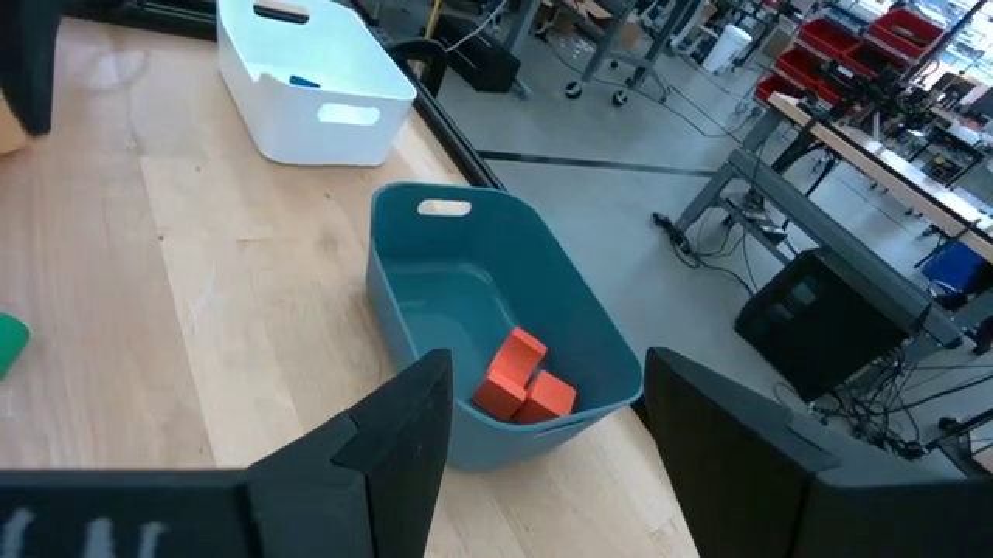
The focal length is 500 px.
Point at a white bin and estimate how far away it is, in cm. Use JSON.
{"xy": [326, 124], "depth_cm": 42.7}
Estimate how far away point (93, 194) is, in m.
0.338
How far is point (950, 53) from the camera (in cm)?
315.2
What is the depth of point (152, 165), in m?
0.378
